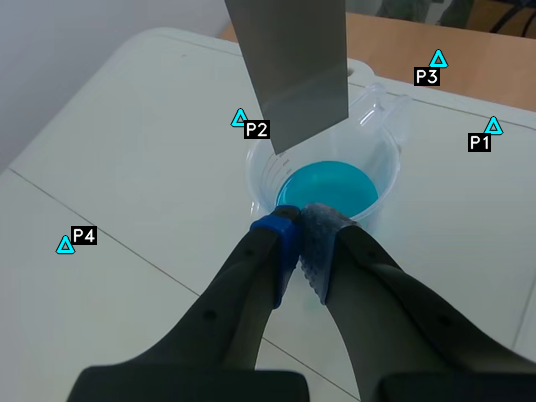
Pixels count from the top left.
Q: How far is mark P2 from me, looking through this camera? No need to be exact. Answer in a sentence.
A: Seen from the camera, mark P2 lies at a depth of 35 cm.
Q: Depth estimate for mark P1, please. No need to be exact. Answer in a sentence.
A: The z-distance from the camera to mark P1 is 28 cm.
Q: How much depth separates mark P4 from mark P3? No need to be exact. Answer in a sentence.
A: The additional distance from the camera to mark P3, beyond mark P4, is 28 cm.
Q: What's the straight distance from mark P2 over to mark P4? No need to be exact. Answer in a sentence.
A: In the real scene, mark P2 and mark P4 are separated by 22 cm, point to point.
